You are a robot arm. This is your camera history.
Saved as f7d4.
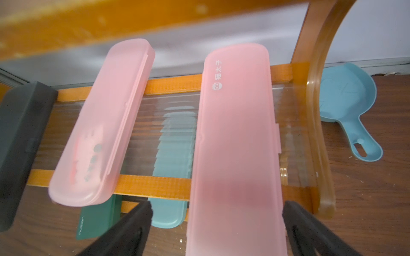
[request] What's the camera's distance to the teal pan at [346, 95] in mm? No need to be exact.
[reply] 281 mm
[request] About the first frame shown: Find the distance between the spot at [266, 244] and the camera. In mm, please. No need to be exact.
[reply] 96 mm
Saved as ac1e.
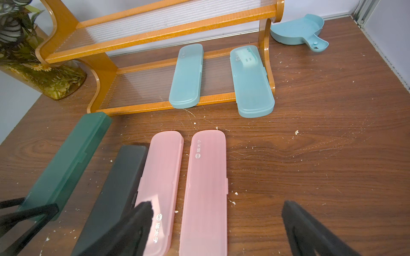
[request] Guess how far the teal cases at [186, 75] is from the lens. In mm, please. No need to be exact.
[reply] 390 mm
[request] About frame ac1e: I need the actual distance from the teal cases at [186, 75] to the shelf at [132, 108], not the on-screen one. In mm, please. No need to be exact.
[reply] 169 mm
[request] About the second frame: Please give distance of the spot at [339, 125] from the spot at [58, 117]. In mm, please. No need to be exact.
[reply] 797 mm
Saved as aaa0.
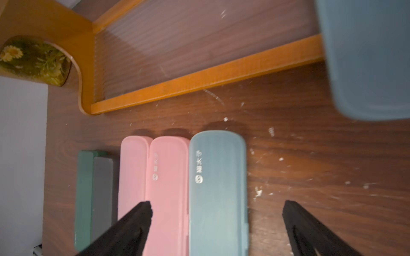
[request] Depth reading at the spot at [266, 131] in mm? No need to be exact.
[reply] 163 mm
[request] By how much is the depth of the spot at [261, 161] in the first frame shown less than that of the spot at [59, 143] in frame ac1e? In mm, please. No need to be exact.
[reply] 308 mm
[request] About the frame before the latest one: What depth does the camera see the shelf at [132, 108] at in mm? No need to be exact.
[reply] 393 mm
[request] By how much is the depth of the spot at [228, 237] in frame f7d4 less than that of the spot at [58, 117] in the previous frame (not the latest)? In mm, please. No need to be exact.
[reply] 386 mm
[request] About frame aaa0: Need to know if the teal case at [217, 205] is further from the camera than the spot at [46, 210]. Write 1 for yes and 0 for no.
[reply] 0
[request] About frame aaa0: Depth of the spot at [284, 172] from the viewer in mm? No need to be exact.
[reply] 152 mm
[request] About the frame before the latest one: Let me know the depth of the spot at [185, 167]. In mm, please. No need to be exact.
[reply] 306 mm
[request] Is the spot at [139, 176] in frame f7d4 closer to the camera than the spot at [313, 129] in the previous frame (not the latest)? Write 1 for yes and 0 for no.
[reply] 1
